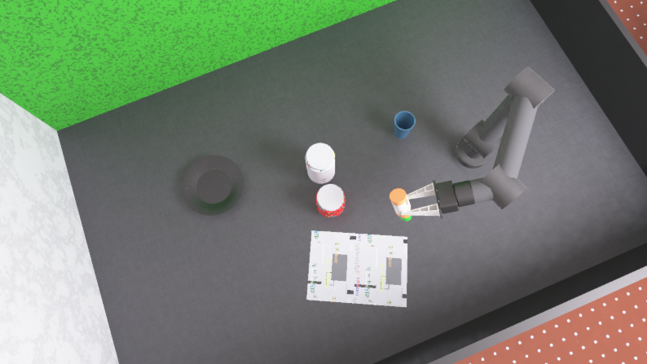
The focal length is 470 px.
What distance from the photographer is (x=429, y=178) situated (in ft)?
4.935

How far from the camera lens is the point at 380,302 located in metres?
1.401

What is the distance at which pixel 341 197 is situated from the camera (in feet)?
4.577

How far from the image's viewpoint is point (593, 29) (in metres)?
1.454

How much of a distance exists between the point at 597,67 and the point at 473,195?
716 millimetres

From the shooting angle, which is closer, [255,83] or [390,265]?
[390,265]

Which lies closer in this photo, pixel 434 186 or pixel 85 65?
pixel 434 186

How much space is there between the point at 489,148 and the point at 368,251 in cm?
46.7

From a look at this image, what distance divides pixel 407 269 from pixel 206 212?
64.8 centimetres

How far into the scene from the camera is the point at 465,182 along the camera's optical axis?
1.190 m

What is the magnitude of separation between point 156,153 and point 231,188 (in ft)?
0.939

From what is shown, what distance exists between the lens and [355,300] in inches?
55.28

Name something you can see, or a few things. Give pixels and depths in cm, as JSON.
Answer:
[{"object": "cup", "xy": [403, 123], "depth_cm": 153.2}, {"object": "jar", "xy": [320, 163], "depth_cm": 136.9}, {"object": "bottle", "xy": [400, 203], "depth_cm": 119.3}]

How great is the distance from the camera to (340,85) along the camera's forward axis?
5.257ft

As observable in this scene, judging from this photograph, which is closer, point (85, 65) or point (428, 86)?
point (85, 65)

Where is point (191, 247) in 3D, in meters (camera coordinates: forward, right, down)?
(1.459, -0.413, 0.205)

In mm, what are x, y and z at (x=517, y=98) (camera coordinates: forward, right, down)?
(1164, 479, -205)

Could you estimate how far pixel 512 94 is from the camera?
1174mm
